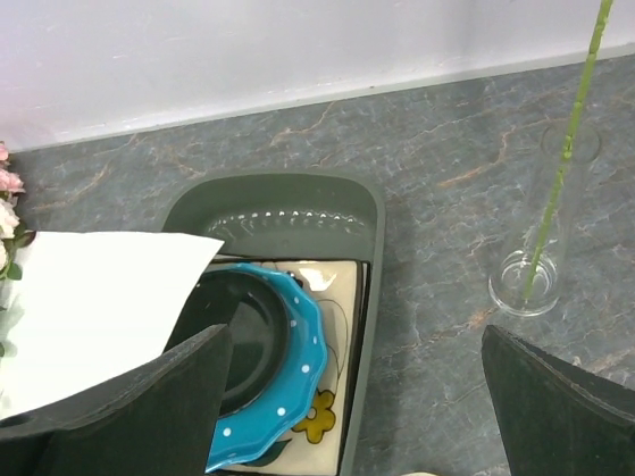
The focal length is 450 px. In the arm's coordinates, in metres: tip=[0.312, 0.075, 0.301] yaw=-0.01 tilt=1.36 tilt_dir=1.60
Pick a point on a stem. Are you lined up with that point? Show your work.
Stem: pixel (551, 210)
Where the gripper would land, going straight down: (424, 445)
Offset right in the image: about 0.109 m
Offset up in the image: about 0.127 m
Image right, in the arm's axes = (cos(yaw), sin(yaw)) = (cos(-0.01), sin(-0.01)) = (1.000, -0.010)
Image up, in the arm's axes = (-sin(yaw), cos(yaw)) = (0.010, 1.000)
Move = offset right * image right + offset up * image up = 0.109 * (1.000, -0.010) + 0.127 * (0.010, 1.000) = (0.110, 0.126) m
Target = tip + move = (0.312, 0.075) + (0.110, 0.126) = (0.422, 0.201) m
Length of the move = sqrt(0.110^2 + 0.126^2) = 0.167 m
Lined up (within 0.02 m)? 0.167 >= 0.02, so no
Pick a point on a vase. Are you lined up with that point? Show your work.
Vase: pixel (526, 290)
Where the gripper would land, going straight down: (424, 445)
Offset right in the image: about 0.107 m
Offset up in the image: about 0.129 m
Image right, in the arm's axes = (cos(yaw), sin(yaw)) = (cos(-0.01), sin(-0.01)) = (1.000, -0.010)
Image up, in the arm's axes = (-sin(yaw), cos(yaw)) = (0.010, 1.000)
Move = offset right * image right + offset up * image up = 0.107 * (1.000, -0.010) + 0.129 * (0.010, 1.000) = (0.108, 0.128) m
Target = tip + move = (0.312, 0.075) + (0.108, 0.128) = (0.420, 0.203) m
Length of the move = sqrt(0.108^2 + 0.128^2) = 0.167 m
Lined up (within 0.02 m)? 0.167 >= 0.02, so no
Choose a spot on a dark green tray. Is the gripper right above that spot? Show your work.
Dark green tray: pixel (266, 215)
Where the gripper would land, going straight down: (424, 445)
Offset right in the image: about -0.168 m
Offset up in the image: about 0.263 m
Image right, in the arm's axes = (cos(yaw), sin(yaw)) = (cos(-0.01), sin(-0.01)) = (1.000, -0.010)
Image up, in the arm's axes = (-sin(yaw), cos(yaw)) = (0.010, 1.000)
Move = offset right * image right + offset up * image up = -0.168 * (1.000, -0.010) + 0.263 * (0.010, 1.000) = (-0.165, 0.265) m
Target = tip + move = (0.312, 0.075) + (-0.165, 0.265) = (0.147, 0.340) m
Length of the move = sqrt((-0.165)^2 + 0.265^2) = 0.312 m
Lined up (within 0.02 m)? 0.312 >= 0.02, so no
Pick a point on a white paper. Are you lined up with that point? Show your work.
White paper: pixel (94, 306)
Where the gripper would land, going straight down: (424, 445)
Offset right in the image: about -0.346 m
Offset up in the image: about 0.149 m
Image right, in the arm's axes = (cos(yaw), sin(yaw)) = (cos(-0.01), sin(-0.01)) = (1.000, -0.010)
Image up, in the arm's axes = (-sin(yaw), cos(yaw)) = (0.010, 1.000)
Move = offset right * image right + offset up * image up = -0.346 * (1.000, -0.010) + 0.149 * (0.010, 1.000) = (-0.345, 0.152) m
Target = tip + move = (0.312, 0.075) + (-0.345, 0.152) = (-0.033, 0.227) m
Length of the move = sqrt((-0.345)^2 + 0.152^2) = 0.377 m
Lined up (within 0.02 m)? 0.377 >= 0.02, so no
